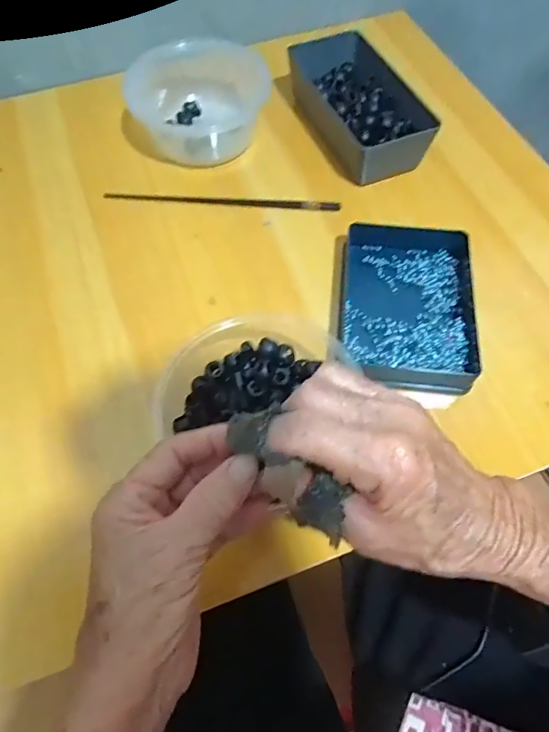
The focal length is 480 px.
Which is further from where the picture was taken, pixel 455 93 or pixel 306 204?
pixel 455 93

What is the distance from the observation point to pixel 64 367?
15.91 inches

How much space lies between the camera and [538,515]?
0.782ft

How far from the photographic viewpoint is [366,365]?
0.391 meters

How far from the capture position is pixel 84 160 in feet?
1.707

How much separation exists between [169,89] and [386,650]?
0.582m

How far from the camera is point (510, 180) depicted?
494 mm

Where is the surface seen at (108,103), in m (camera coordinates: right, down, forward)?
(-0.193, -0.305, 0.560)

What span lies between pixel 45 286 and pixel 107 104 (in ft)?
0.851

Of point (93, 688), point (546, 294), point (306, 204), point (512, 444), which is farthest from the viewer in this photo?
point (306, 204)

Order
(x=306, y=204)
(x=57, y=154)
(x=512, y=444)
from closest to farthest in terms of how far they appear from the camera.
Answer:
(x=512, y=444)
(x=306, y=204)
(x=57, y=154)

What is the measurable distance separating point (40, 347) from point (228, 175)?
257 mm

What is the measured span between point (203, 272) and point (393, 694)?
0.389 metres

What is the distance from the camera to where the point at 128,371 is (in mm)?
404

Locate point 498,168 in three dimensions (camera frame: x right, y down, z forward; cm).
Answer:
(23.3, -20.6, 50.2)

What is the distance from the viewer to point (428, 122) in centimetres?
47.7

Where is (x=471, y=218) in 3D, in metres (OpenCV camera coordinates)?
(0.195, -0.146, 0.478)

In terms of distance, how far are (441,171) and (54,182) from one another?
40.7 cm

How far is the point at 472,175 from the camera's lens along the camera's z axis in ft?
1.640

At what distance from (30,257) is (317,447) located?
1.223 ft

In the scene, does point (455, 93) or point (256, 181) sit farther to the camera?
point (455, 93)

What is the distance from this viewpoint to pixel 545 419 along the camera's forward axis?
1.241 feet

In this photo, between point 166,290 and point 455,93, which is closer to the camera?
point 166,290
